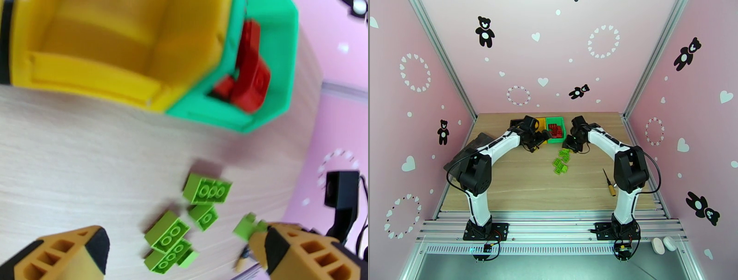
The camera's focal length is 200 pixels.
**Question:** Relative to the camera, is the yellow bin at pixel (115, 49) nearer than the green bin at pixel (272, 68)? Return a boolean.
**Answer:** True

**Question:** What's the distance from my viewpoint to the spot at pixel (328, 161) in millimetres? No need to be exact. Digits only.
**Answer:** 527

**Question:** What depth does the camera see the spot at pixel (177, 213) at in millimetres? No need to be exact. Digits only.
**Answer:** 236

